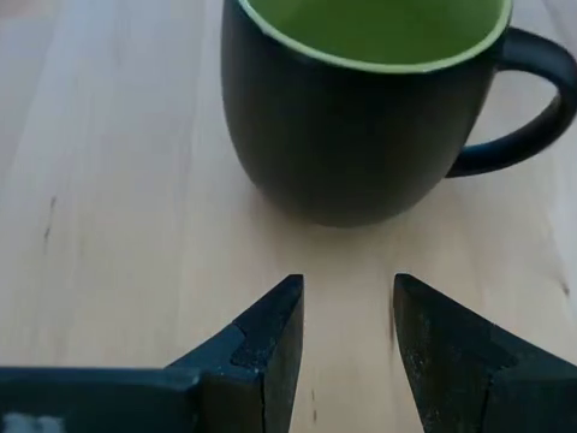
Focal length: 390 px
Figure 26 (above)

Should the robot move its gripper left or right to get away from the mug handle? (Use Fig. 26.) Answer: Left
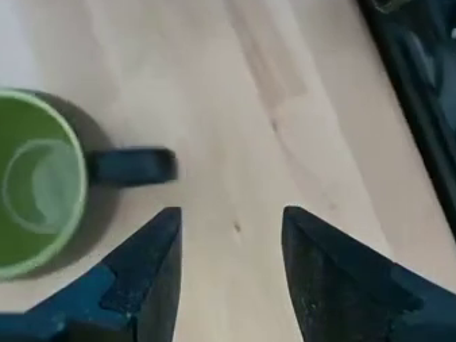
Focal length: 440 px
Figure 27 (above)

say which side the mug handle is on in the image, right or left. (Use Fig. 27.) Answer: Left
